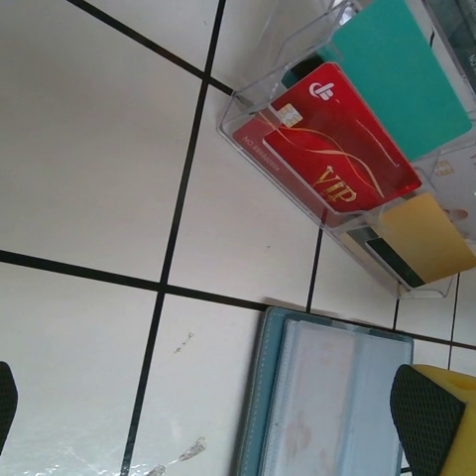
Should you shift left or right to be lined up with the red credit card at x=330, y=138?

right

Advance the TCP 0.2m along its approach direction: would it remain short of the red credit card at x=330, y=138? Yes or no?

no

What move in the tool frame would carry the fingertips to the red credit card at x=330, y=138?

right by 0.061m; up by 0.033m; forward by 0.119m

